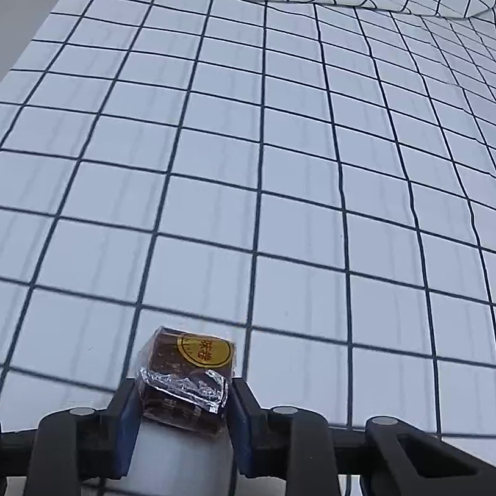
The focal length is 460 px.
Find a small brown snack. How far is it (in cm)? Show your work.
Position in the image: (185, 371)
Edges: (173, 425), (191, 333)
Size in the image = sqrt((191 - 173)^2 + (425 - 333)^2) = 94 px
True size ≈ 3.1 cm
Distance from the camera = focal length * true size / size in the image = 460 * 3.1 / 94 = 15.2 cm
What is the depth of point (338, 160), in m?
0.253
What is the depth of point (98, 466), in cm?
9.8
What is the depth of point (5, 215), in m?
0.208
